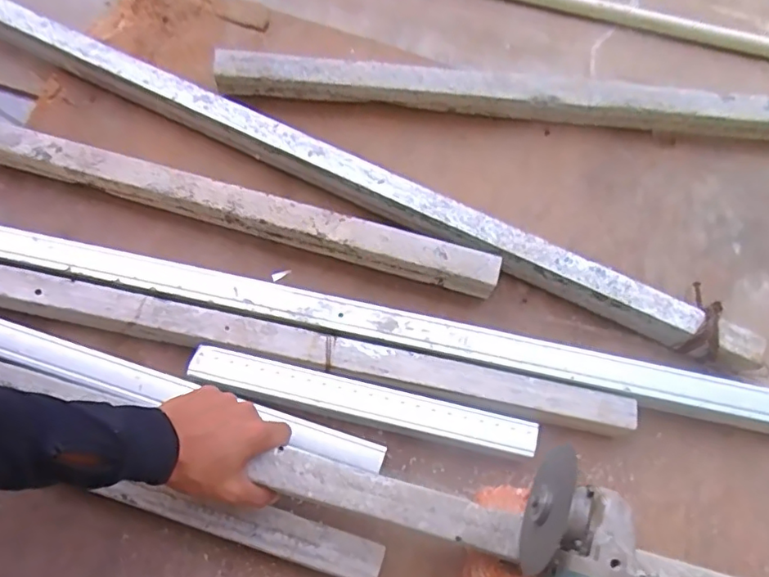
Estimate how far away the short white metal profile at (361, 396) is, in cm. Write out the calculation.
Edge pixels: (190, 362), (536, 444)
Real span ~ 34.9 cm
Span in pixels = sqrt((536 - 190)**2 + (444 - 362)**2) = 356 px
Focal length ~ 560 px
Depth = focal length * real span / span in pixels = 560 * 34.9 / 356 = 54.9 cm
